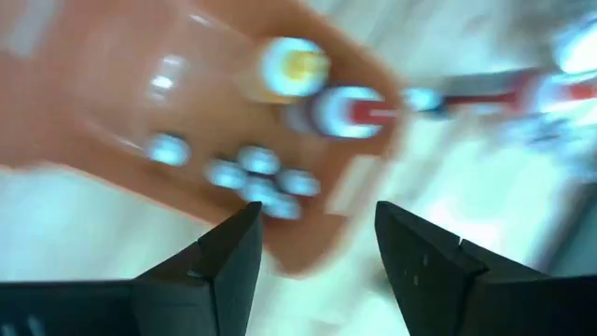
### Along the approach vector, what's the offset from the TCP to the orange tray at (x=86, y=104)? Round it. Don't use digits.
Eleven centimetres

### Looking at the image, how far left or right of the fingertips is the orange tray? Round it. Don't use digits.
Fifteen centimetres left

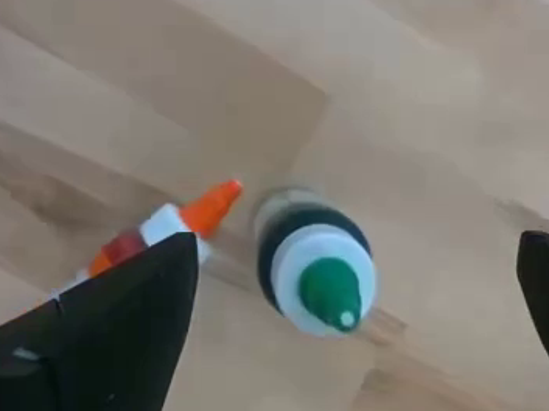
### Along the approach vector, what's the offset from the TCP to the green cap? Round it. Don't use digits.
One centimetre

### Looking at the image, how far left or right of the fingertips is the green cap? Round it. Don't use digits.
One centimetre left

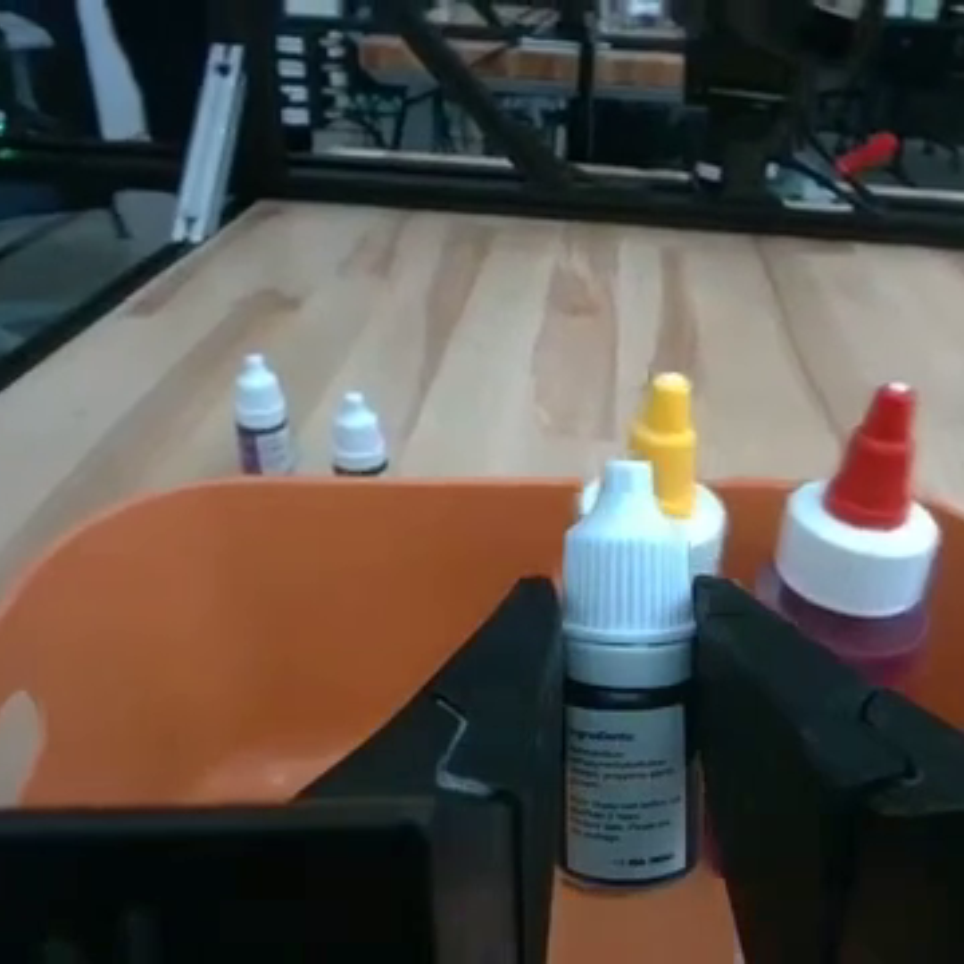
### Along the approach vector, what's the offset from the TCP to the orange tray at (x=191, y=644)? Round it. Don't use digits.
Eight centimetres

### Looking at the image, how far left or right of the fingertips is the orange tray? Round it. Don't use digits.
Nine centimetres left

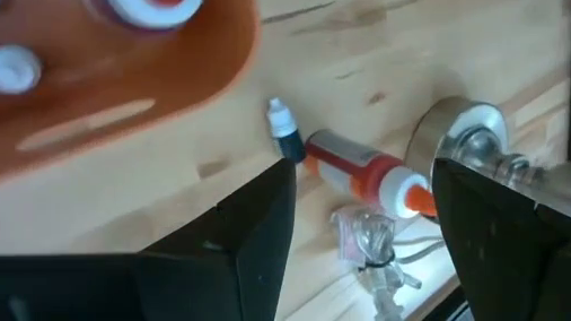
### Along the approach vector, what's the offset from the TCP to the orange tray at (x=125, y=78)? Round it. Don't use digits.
Eight centimetres

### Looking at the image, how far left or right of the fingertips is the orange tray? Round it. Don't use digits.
Twelve centimetres left

